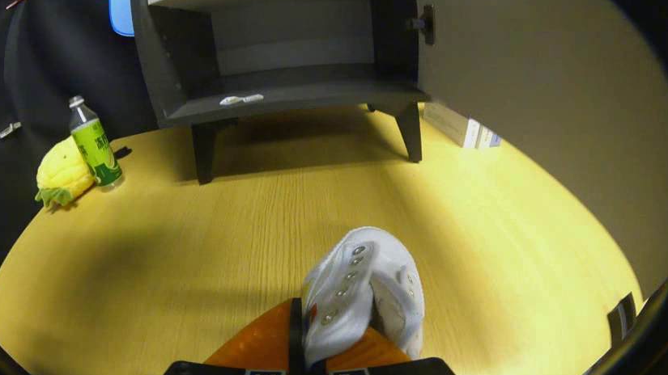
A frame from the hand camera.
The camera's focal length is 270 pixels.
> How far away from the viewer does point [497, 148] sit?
Roughly 43.7 centimeters
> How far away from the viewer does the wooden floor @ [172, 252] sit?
Roughly 25.1 centimeters
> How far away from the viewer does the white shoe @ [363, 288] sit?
Roughly 12.1 centimeters
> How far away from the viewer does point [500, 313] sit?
Roughly 18.1 centimeters
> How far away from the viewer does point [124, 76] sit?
Roughly 47.3 centimeters
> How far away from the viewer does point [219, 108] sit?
Roughly 28.4 centimeters
